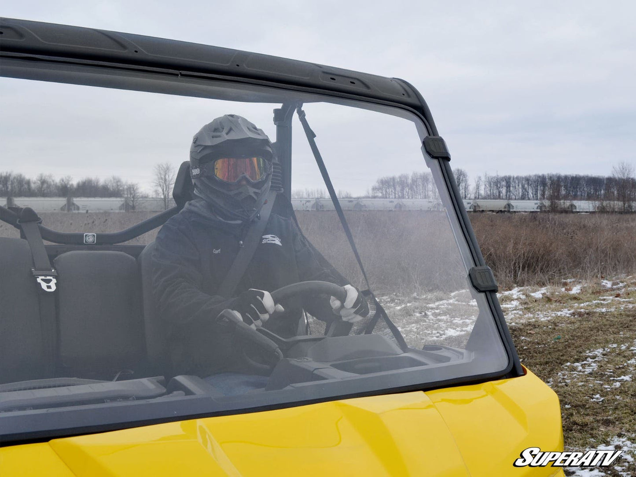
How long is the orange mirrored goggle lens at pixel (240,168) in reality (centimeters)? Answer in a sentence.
The overall length of the orange mirrored goggle lens at pixel (240,168) works out to 15.6 cm.

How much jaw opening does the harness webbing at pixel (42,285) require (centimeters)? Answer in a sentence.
Side to side, the width of the harness webbing at pixel (42,285) is about 5.7 cm.

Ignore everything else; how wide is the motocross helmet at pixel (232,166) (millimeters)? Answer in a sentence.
The motocross helmet at pixel (232,166) measures 253 mm across.

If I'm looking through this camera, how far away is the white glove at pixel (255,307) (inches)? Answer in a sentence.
The distance from the camera to the white glove at pixel (255,307) is 98.1 in.

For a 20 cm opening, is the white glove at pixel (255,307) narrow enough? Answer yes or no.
Yes.

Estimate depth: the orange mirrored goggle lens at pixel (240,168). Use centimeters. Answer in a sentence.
Looking through the camera, the orange mirrored goggle lens at pixel (240,168) is about 273.1 cm away.

